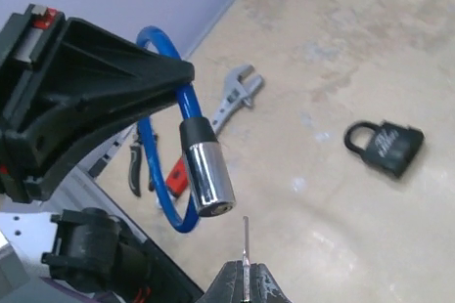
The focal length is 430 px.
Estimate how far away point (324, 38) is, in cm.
61.2
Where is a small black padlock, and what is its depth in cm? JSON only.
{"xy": [396, 141], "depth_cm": 46.6}
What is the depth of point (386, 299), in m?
0.431
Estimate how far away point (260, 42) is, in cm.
67.3
